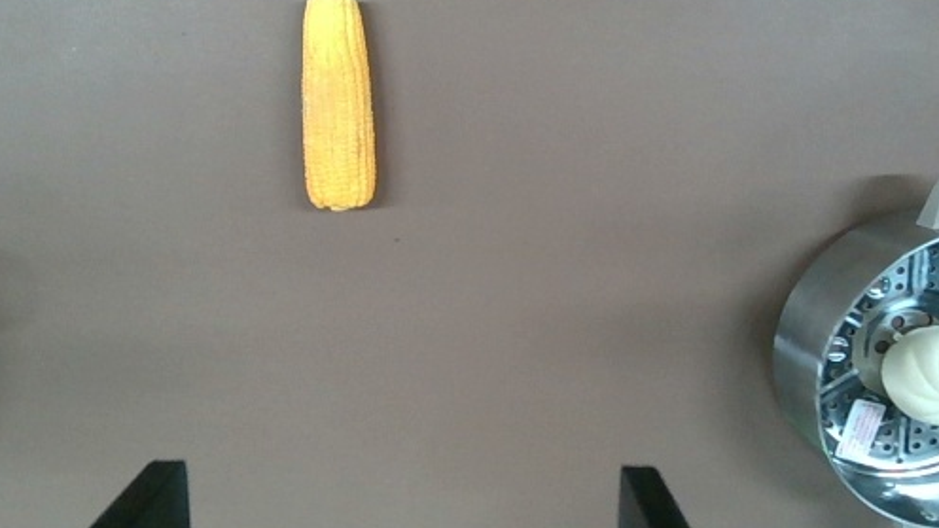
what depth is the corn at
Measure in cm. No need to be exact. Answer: 52
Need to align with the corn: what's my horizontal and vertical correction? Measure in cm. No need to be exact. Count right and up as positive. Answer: [-7, 9]
